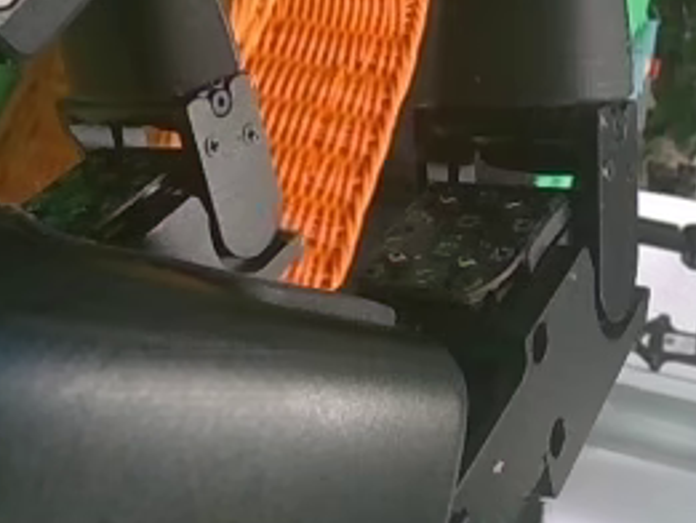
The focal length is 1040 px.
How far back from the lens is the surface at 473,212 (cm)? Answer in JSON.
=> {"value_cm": 15.4}
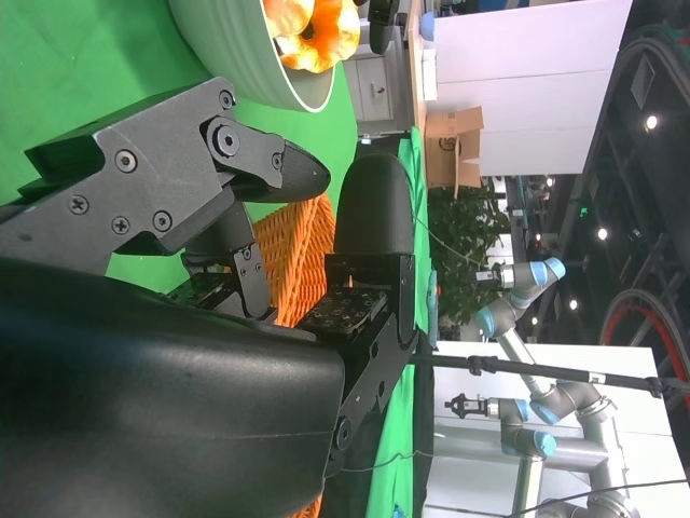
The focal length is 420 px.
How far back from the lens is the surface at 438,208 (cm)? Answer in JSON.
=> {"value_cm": 477.2}
